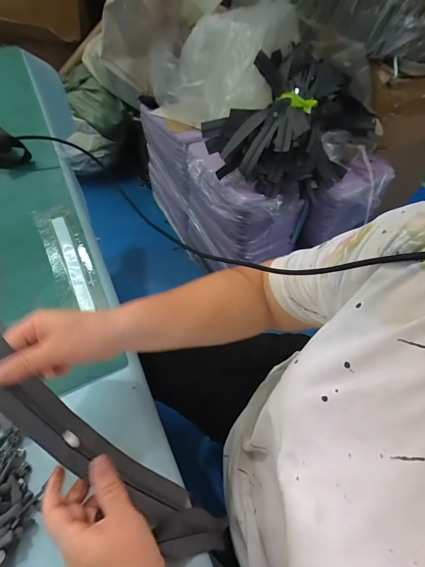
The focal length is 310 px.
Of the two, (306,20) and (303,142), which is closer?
(303,142)

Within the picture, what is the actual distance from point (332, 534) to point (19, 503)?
30.2 cm

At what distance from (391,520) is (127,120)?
1525 mm

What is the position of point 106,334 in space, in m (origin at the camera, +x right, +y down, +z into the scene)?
(-0.111, 0.053, 0.328)

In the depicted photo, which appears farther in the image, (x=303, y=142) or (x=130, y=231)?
(x=130, y=231)

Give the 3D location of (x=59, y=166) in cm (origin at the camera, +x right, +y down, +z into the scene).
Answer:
(-29.0, -22.1, 59.5)

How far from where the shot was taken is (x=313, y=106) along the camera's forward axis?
0.872m

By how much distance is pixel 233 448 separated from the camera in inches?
18.15

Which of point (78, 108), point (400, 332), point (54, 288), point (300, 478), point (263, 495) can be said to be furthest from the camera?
point (78, 108)

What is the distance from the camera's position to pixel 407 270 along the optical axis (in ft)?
0.784

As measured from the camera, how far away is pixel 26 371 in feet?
0.964

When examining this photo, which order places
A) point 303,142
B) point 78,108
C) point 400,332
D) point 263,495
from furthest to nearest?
point 78,108, point 303,142, point 263,495, point 400,332

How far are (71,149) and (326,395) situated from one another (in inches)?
59.34

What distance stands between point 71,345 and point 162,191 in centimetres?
116.3

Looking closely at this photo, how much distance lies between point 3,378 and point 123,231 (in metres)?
1.146

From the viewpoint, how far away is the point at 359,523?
21.5 cm

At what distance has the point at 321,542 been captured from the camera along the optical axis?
0.222 meters

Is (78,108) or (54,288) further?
(78,108)

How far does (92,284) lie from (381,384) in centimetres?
39.1

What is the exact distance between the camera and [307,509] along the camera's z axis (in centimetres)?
24.1

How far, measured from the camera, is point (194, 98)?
3.466 feet

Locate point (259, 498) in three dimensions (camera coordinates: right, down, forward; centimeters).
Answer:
(5.9, 27.0, 39.5)

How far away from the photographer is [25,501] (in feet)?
1.067
